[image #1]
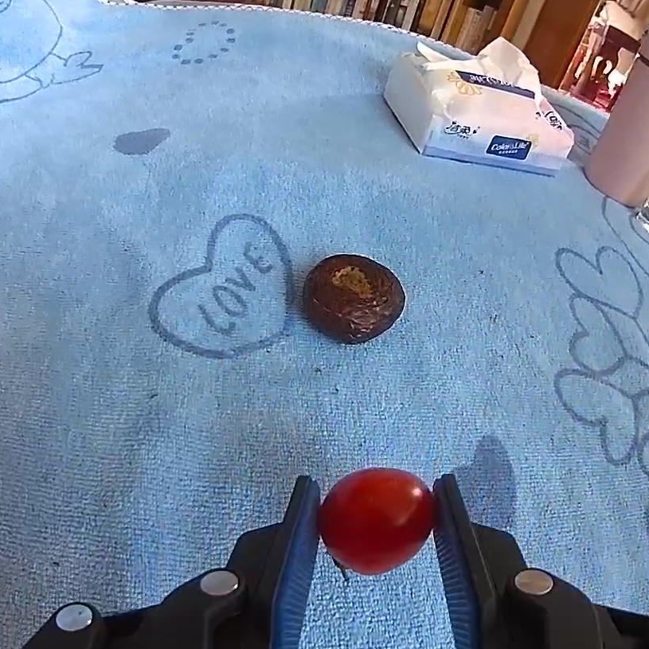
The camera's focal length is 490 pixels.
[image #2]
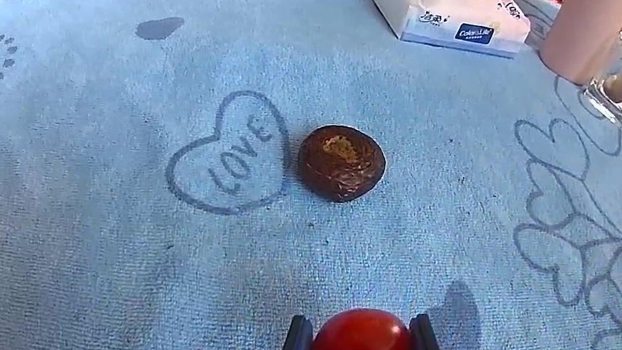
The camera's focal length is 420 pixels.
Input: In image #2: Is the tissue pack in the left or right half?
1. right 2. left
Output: 1
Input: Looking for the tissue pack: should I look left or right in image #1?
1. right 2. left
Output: 1
